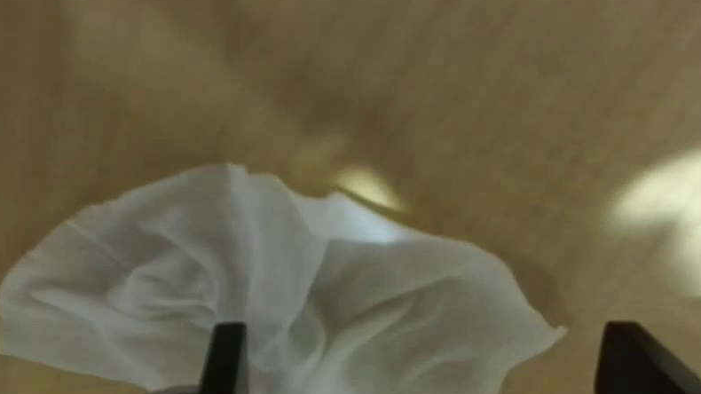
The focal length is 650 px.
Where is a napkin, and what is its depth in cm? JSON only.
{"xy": [391, 321], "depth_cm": 17.3}
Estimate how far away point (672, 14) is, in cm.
12.8
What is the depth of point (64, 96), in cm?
14.1
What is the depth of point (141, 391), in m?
0.196
